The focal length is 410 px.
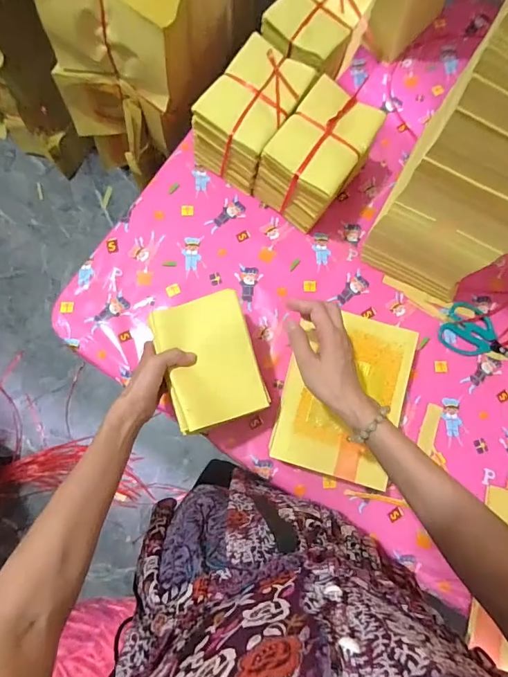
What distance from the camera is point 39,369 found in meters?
1.365

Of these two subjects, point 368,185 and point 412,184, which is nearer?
point 412,184

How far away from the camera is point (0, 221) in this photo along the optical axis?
4.738 ft

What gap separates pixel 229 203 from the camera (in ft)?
2.328

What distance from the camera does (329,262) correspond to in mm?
695

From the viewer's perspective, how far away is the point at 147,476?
1.308 meters

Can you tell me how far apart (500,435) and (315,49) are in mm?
665

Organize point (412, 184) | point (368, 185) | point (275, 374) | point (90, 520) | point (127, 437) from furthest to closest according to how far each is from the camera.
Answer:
point (368, 185)
point (275, 374)
point (412, 184)
point (127, 437)
point (90, 520)

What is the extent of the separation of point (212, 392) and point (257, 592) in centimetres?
24.9

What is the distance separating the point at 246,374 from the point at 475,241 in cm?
34.8

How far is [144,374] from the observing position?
48.6cm

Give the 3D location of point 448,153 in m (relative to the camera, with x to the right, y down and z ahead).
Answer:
(0.216, -0.206, 0.454)

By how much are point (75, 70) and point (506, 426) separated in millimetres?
961

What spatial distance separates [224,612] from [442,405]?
1.603 feet

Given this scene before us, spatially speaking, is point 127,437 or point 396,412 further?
point 396,412

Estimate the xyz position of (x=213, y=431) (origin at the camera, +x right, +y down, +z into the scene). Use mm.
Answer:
(-62, 142, 622)

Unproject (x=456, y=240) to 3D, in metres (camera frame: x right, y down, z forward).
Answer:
(0.275, -0.133, 0.554)

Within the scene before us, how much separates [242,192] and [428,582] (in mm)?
675

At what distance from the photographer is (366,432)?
41.4 cm

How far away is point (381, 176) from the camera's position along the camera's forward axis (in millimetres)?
728

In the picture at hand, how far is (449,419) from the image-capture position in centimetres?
64.3

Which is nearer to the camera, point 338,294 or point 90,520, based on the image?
point 90,520

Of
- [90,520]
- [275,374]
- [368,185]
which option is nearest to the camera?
[90,520]
